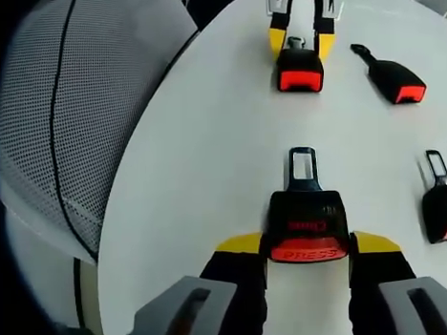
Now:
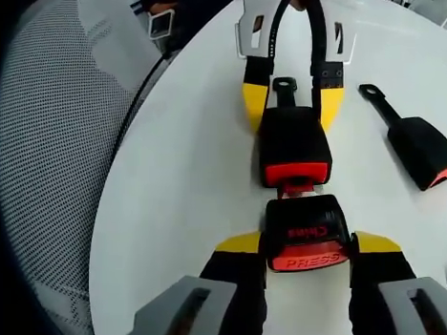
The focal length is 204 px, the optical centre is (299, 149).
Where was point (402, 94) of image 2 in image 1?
[386, 54]
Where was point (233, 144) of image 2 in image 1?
[257, 73]
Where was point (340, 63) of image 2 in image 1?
[332, 19]
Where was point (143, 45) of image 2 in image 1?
[181, 15]
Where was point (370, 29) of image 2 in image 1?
[369, 12]
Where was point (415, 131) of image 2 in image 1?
[387, 66]
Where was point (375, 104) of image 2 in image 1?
[362, 56]
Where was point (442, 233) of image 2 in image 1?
[412, 135]
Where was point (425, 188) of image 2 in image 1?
[394, 102]
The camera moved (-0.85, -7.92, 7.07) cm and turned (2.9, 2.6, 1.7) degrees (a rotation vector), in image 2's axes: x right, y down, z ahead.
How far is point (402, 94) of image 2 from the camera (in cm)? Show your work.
Match in image 1: (386, 54)
Lens distortion: too large to triangulate
Depth by eye ~ 24.9 cm
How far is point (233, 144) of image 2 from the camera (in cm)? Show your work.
Match in image 1: (257, 73)
Lens distortion: too large to triangulate
Depth by eye ~ 17.4 cm
